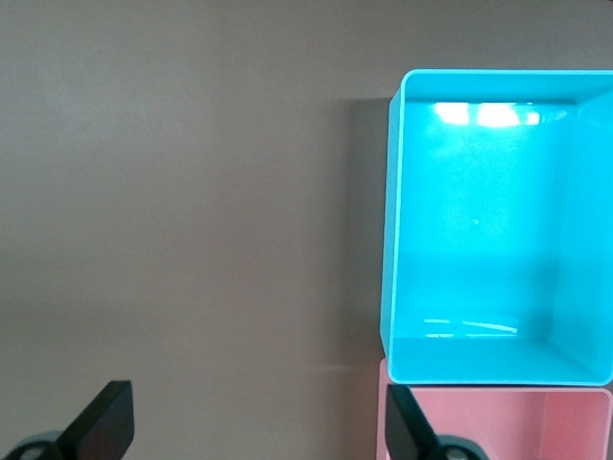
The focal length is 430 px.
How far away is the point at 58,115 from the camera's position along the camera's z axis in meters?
0.508

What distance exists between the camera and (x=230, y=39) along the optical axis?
1.642 feet

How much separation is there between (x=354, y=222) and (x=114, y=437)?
426mm

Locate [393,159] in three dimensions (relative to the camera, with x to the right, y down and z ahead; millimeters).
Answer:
(92, -75, 464)

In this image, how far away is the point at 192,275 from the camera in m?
0.538

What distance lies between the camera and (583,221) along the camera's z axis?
504 mm

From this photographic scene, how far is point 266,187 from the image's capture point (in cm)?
52.5

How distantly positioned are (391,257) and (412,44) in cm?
25.0

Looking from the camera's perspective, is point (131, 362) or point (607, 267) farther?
point (131, 362)

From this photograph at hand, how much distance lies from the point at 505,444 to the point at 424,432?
56.7 centimetres

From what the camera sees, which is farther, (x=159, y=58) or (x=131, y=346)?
(x=131, y=346)

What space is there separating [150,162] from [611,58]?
556 mm

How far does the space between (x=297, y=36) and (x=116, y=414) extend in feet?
1.532

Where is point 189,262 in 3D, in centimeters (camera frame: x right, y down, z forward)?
(-14.7, 4.1, 53.6)

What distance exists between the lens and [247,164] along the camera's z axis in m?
0.521

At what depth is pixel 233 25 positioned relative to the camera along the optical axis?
1.635ft

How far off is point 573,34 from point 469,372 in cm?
40.4

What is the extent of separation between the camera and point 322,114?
0.514 metres

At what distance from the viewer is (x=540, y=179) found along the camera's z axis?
1.738ft

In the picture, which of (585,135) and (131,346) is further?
(131,346)

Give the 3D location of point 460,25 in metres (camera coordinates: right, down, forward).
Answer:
(0.177, -0.236, 0.503)
